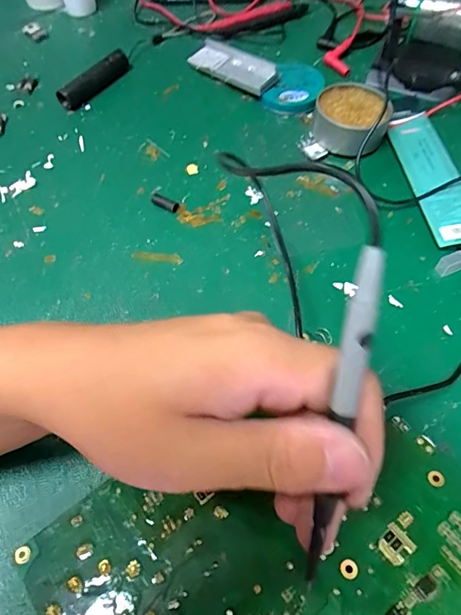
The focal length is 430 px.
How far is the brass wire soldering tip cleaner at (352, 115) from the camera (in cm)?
37.6
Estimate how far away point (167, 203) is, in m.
0.351
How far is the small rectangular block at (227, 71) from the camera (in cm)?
43.0
